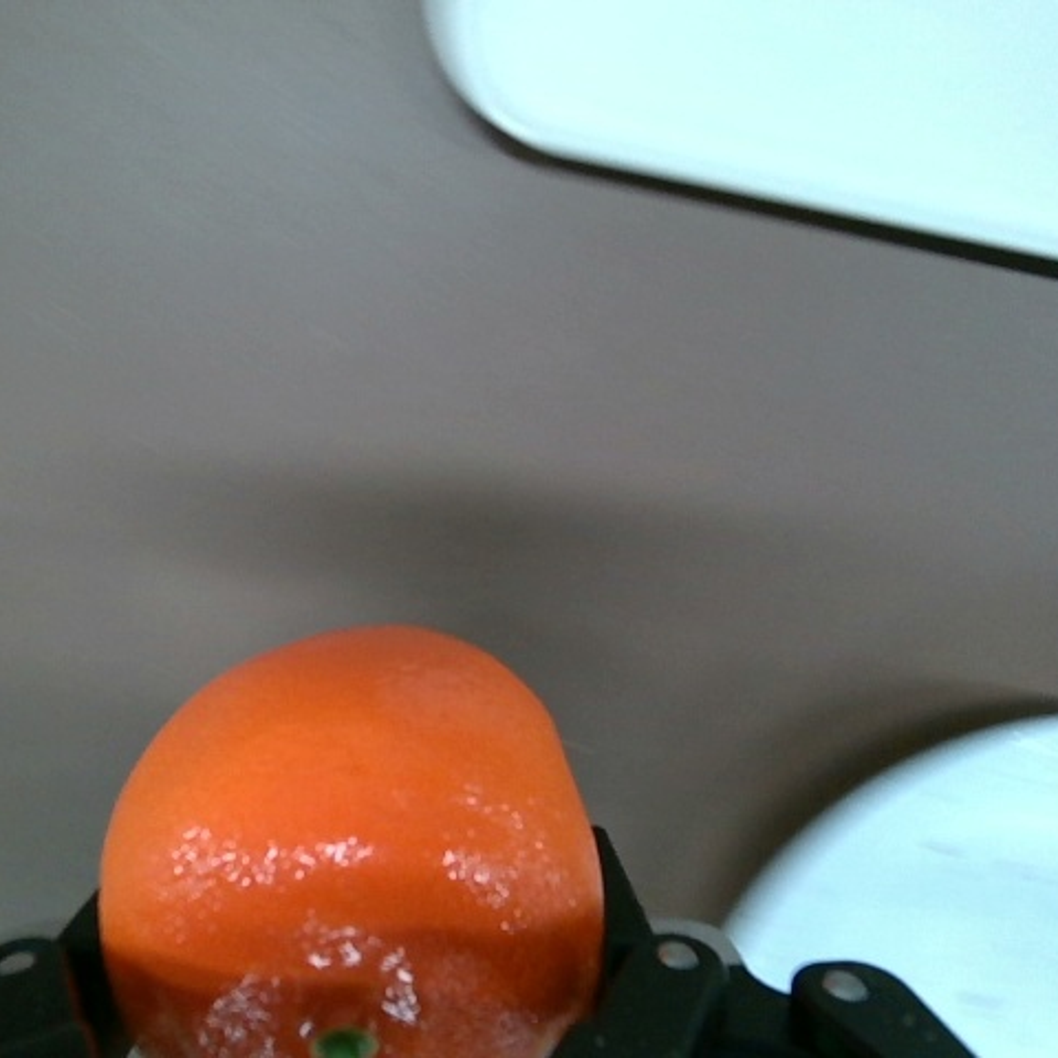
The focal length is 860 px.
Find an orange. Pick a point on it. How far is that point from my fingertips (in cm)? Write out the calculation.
Where the fingertips would meet: pixel (374, 861), depth: about 16.4 cm
Orange: pixel (349, 854), depth: about 11.1 cm
Forward = object depth - fingertip depth = 11.1 - 16.4 = -5.3 cm
Right of the fingertips: about 0.0 cm
Down from the fingertips: about -2.1 cm
Distance = sqrt(forward^2 + right^2 + down^2) = sqrt((-5.3)^2 + 0.0^2 + (-2.1)^2) = 5.7 cm
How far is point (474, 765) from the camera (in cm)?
11.9
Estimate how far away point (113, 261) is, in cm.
23.8
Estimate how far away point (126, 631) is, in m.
0.267
